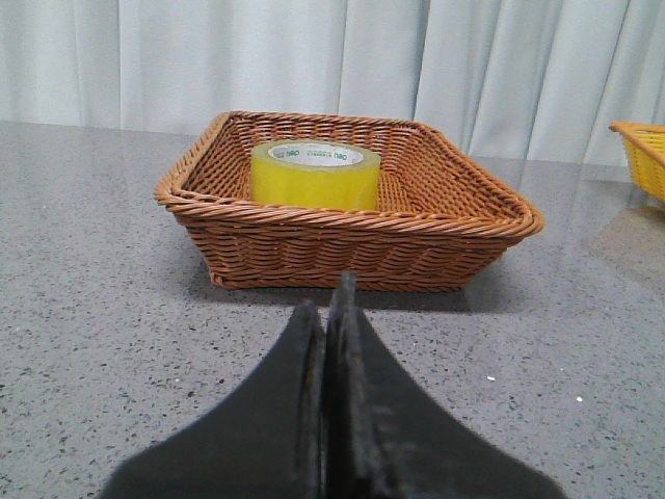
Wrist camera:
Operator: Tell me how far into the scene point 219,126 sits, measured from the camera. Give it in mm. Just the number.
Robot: 507
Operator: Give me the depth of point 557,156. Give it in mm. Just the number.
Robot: 813
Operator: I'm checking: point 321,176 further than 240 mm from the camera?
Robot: Yes
